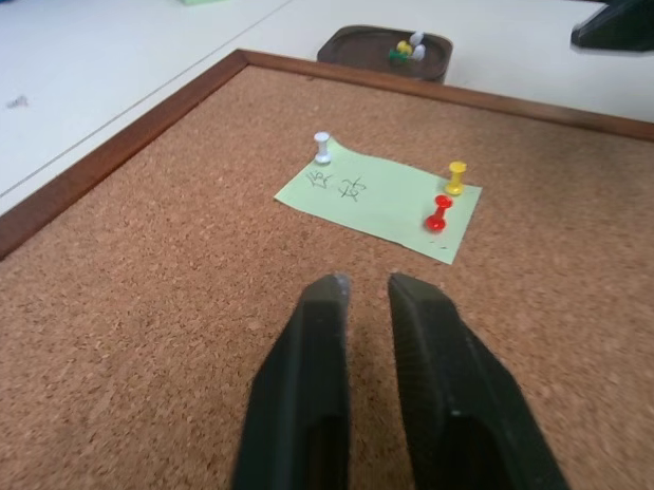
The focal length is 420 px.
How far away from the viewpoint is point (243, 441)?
6.1cm

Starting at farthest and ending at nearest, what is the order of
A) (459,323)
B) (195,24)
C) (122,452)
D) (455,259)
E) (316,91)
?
(195,24) > (316,91) > (455,259) > (122,452) > (459,323)

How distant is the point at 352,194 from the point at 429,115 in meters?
0.084

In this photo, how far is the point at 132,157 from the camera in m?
0.193

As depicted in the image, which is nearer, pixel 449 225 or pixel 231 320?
pixel 231 320

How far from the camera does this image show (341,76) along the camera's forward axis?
0.255 metres

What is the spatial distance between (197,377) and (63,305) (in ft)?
0.175

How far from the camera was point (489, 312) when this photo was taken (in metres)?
0.134

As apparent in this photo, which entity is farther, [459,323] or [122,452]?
[122,452]

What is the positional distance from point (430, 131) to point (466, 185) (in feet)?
0.155

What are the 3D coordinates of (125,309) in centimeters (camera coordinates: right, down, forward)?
(-6.4, 2.1, 13.1)

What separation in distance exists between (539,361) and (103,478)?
0.120 metres

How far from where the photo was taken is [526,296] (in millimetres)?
139

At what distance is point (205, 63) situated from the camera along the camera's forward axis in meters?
0.312

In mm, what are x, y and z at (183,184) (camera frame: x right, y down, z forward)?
(-61, -26, 179)

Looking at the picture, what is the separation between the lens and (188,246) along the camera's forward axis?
152 mm

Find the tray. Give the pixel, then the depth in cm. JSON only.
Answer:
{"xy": [387, 54], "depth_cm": 30.0}

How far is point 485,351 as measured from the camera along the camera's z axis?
72 millimetres
